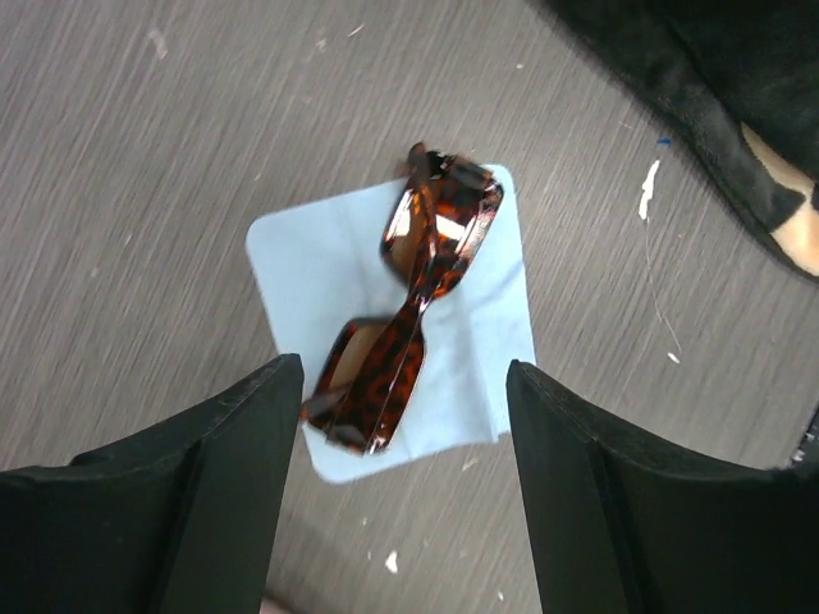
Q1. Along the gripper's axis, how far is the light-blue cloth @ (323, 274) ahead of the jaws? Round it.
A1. The light-blue cloth @ (323, 274): 8cm.

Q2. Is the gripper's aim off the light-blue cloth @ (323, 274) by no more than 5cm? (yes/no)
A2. No

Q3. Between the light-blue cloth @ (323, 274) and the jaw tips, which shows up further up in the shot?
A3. The light-blue cloth @ (323, 274) is further up in the shot.

